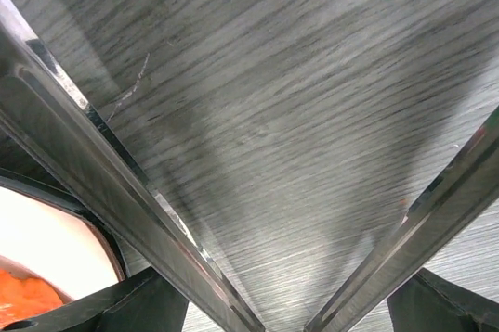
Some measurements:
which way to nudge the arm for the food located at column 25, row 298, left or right left
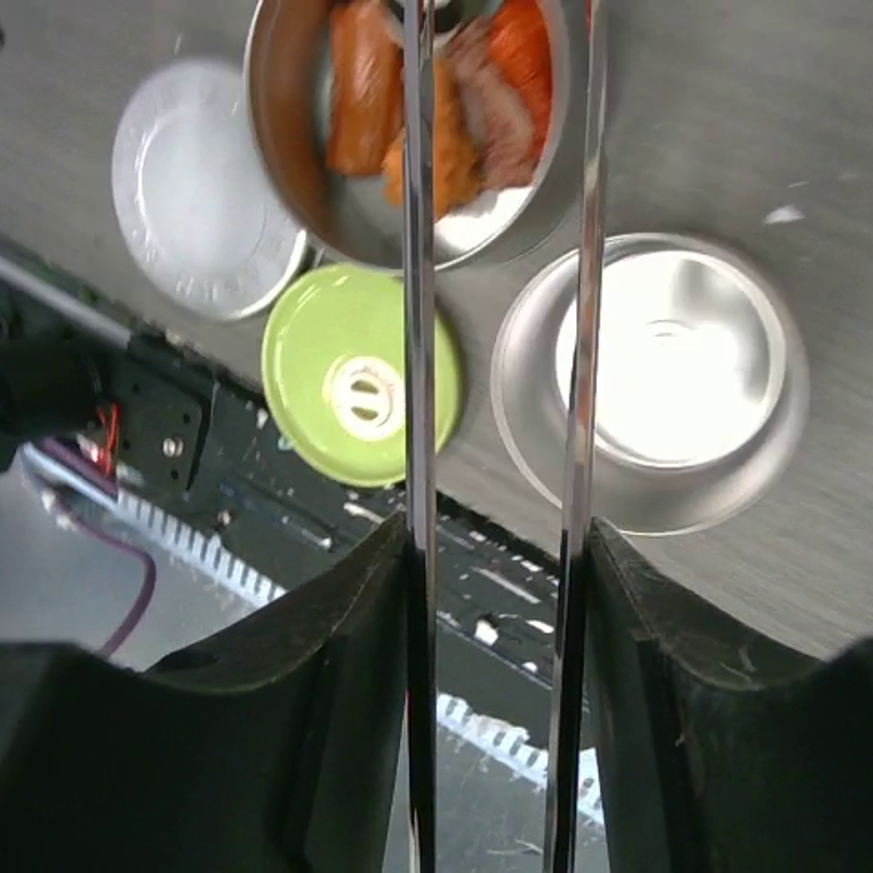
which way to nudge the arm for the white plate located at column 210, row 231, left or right left
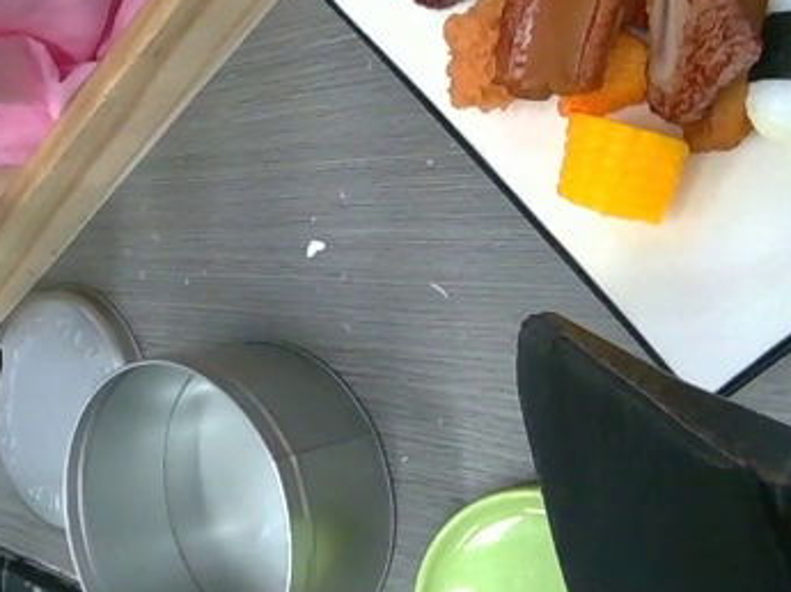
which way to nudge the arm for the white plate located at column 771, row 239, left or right right
